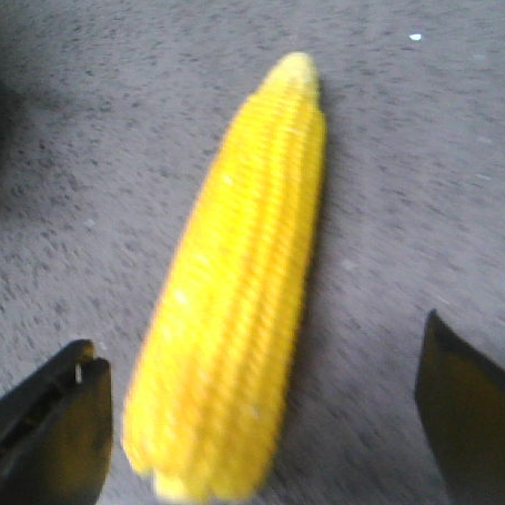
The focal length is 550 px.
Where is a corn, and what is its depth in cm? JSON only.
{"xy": [204, 404], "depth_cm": 17.1}
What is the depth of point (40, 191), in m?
0.273
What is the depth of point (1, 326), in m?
0.242
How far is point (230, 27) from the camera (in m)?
0.307
